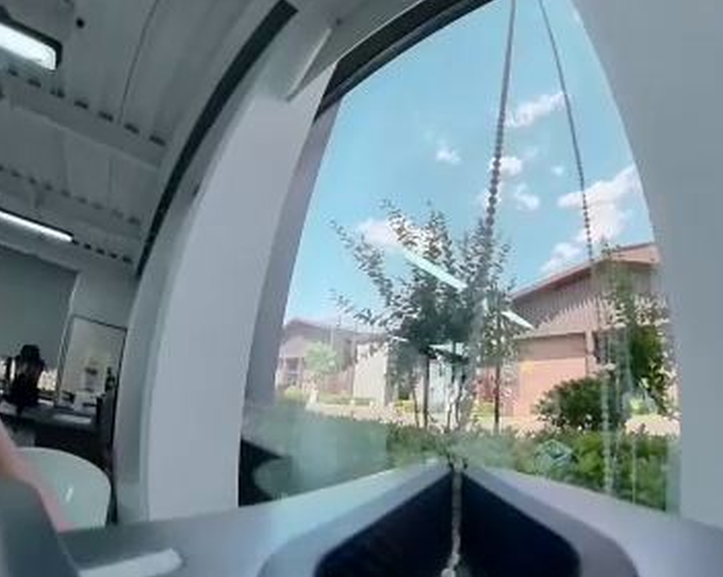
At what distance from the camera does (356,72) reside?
128.7cm

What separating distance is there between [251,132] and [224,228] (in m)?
0.290

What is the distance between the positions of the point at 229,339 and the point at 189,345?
0.276 feet

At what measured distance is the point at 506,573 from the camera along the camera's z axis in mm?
59

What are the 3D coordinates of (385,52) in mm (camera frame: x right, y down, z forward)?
(39, -999, 1181)

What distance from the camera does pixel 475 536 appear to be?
0.079 meters

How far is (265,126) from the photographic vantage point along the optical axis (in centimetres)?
86.5

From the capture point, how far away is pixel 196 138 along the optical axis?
80.57 inches

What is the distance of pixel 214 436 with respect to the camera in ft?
2.080

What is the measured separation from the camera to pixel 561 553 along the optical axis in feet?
0.147

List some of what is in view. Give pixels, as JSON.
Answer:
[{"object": "bead chain", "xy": [502, 128]}]

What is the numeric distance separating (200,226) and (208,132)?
1656 mm

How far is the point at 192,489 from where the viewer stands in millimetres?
575

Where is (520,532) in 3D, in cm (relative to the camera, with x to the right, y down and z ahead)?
(3.7, 6.4, 5.9)
